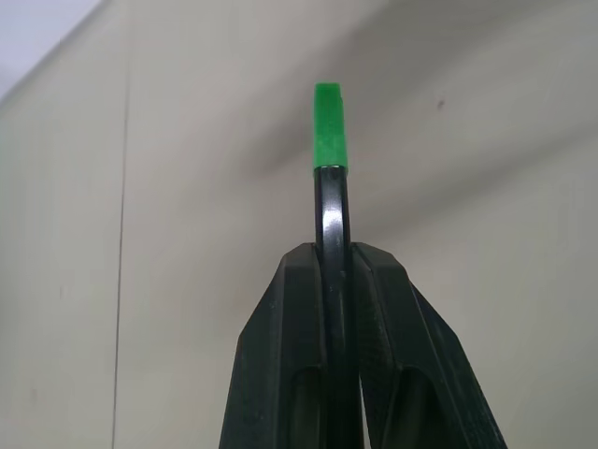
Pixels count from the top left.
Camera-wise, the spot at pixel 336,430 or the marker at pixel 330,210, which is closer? Closer: the spot at pixel 336,430
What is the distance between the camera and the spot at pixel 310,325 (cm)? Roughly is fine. Roughly 6 centimetres from the viewpoint.
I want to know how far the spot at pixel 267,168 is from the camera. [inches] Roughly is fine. Somewhere near 8 inches.
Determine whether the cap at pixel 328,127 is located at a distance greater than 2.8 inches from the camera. yes
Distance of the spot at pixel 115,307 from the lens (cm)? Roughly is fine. Maybe 23 centimetres.
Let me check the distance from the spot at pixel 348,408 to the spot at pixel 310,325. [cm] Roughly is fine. Just about 2 centimetres.
